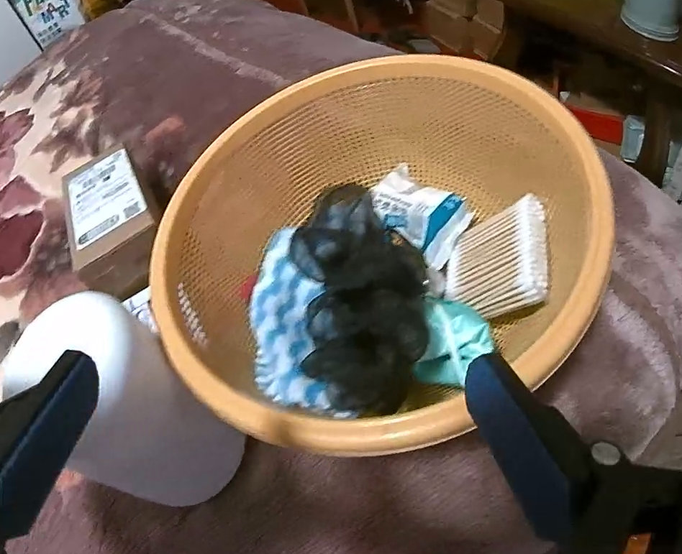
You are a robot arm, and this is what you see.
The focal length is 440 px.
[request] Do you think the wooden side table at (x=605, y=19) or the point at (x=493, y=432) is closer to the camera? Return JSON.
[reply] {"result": "point at (x=493, y=432)"}
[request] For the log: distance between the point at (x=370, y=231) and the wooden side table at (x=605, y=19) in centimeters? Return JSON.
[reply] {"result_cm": 82.1}
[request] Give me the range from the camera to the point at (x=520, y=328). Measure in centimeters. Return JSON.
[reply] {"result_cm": 25.4}
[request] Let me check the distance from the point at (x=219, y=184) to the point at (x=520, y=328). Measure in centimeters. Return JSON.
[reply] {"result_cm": 22.8}
